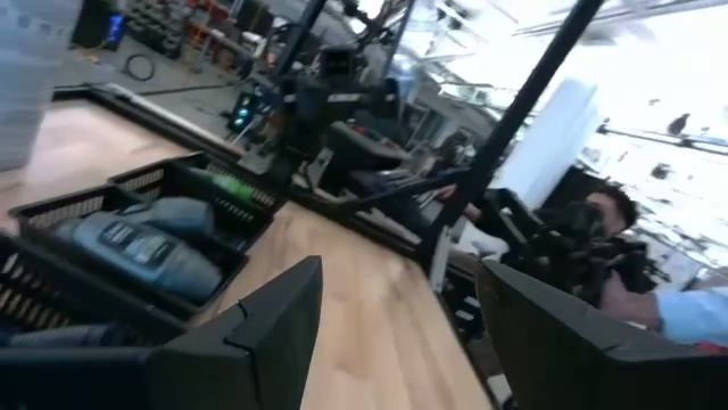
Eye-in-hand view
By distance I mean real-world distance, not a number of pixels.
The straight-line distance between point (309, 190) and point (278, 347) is 0.66 metres.
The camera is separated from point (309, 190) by 0.72 metres.
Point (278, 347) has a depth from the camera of 0.07 metres.
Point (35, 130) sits 0.38 metres from the camera.
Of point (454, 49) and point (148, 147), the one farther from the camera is point (454, 49).
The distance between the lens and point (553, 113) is 3.22 metres.
